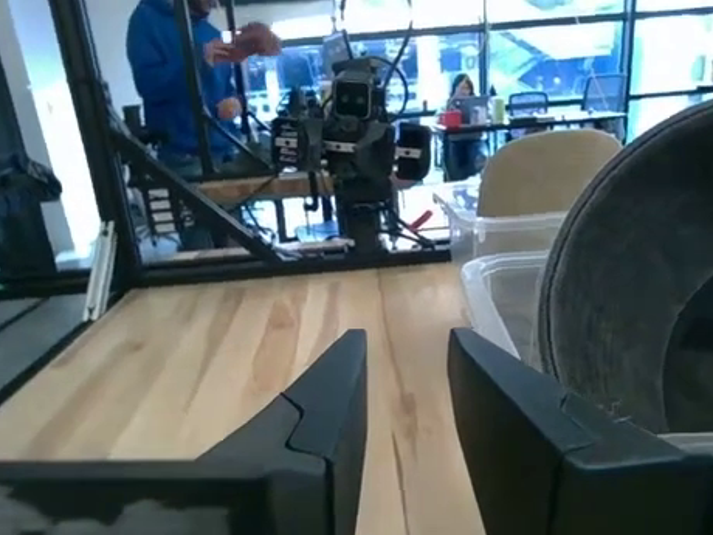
### Where does the grey hat located at (707, 259) sit laterally compared with the fingertips?
(A) 122 mm to the right
(B) 122 mm to the left
A

### Tell me the along-axis distance from the gripper's tips to the grey hat located at (707, 259).
(A) 56 mm
(B) 34 mm
(C) 149 mm
(D) 91 mm
D

